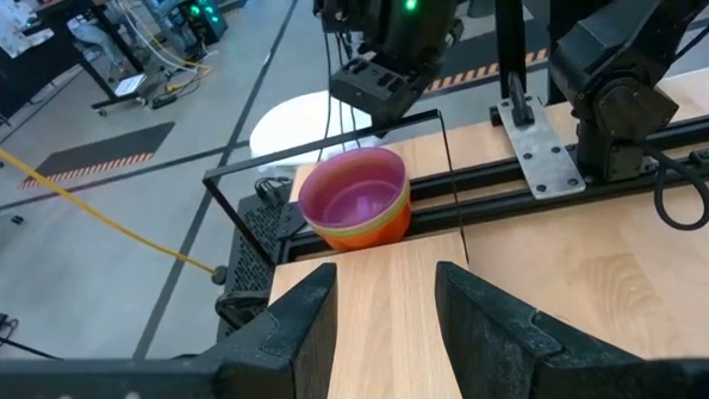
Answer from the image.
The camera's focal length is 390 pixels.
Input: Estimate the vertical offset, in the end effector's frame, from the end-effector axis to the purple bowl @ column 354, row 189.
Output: down 7.1 centimetres
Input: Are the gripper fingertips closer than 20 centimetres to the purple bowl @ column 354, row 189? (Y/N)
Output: N
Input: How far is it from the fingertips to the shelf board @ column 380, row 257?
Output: 27.3 centimetres
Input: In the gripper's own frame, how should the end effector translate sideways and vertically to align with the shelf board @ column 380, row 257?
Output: right 1.5 centimetres and down 11.2 centimetres
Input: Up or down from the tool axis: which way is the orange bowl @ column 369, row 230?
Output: down
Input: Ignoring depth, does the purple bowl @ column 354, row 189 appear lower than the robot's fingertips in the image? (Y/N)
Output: N
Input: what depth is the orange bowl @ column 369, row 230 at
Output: 39.7 centimetres
